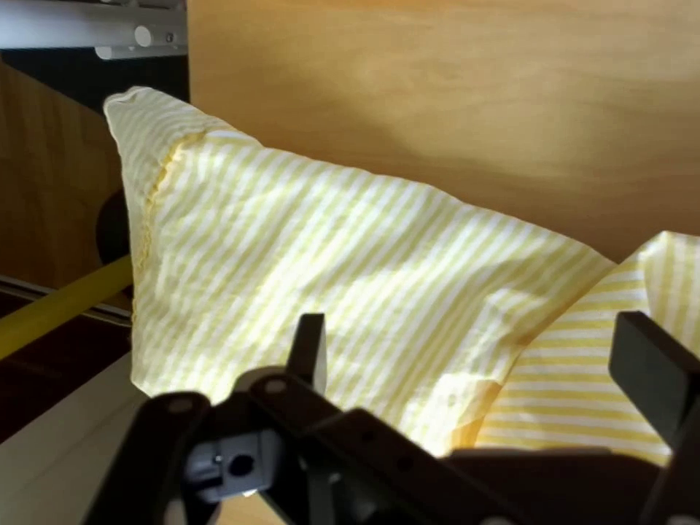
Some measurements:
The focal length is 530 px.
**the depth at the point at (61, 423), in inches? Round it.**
~42 in

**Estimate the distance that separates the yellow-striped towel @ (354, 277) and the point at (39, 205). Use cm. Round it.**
~149 cm

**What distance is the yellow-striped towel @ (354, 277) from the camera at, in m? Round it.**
~0.28 m

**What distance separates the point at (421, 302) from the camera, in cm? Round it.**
~28 cm

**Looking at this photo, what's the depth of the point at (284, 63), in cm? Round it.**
~29 cm

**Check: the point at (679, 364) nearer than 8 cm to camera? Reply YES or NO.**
NO

